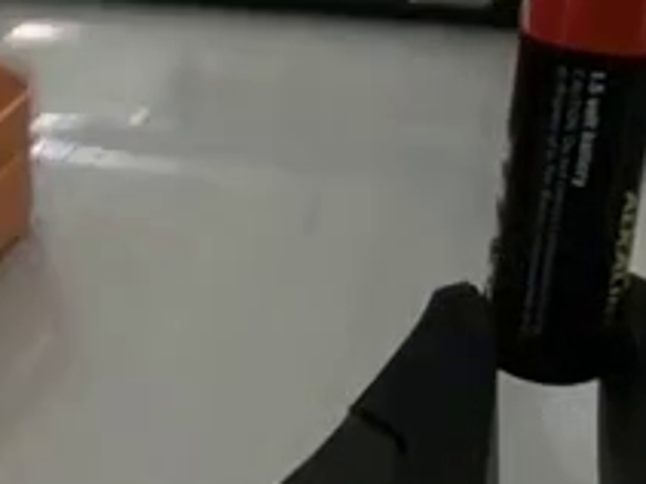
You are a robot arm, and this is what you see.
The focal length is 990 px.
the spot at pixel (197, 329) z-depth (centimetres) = 36
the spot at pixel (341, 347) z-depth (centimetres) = 34
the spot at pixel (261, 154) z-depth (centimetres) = 46
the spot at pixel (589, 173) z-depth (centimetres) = 9
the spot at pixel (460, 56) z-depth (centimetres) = 54
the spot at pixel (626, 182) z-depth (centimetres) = 9
